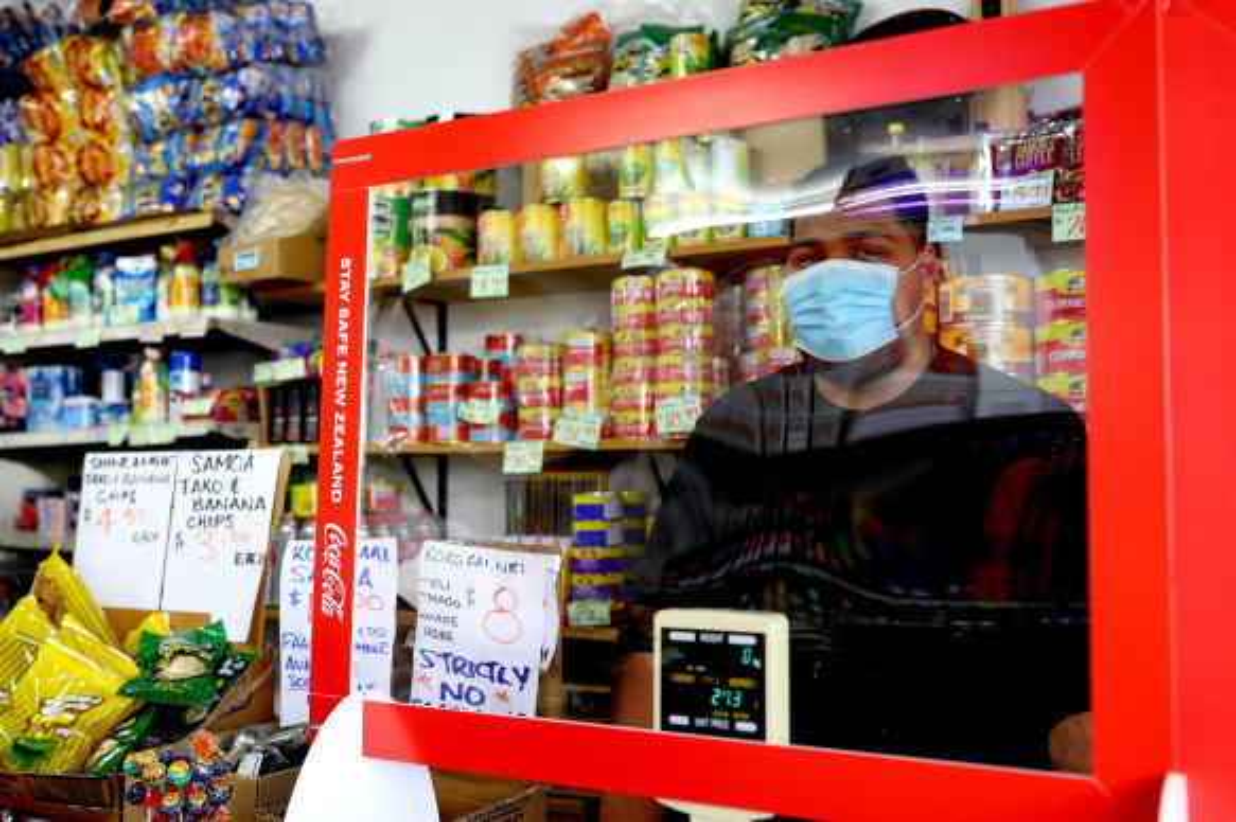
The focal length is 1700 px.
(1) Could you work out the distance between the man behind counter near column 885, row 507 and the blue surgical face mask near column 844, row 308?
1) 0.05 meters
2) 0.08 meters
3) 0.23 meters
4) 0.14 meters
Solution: 3
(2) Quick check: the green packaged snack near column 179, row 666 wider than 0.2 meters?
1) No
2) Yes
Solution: 1
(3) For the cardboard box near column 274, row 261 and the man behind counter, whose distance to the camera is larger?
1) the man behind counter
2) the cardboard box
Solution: 2
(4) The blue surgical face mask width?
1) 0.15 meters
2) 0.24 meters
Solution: 1
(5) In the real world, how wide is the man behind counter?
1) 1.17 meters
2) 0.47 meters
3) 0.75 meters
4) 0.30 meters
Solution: 2
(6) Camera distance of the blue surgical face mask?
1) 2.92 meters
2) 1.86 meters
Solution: 2
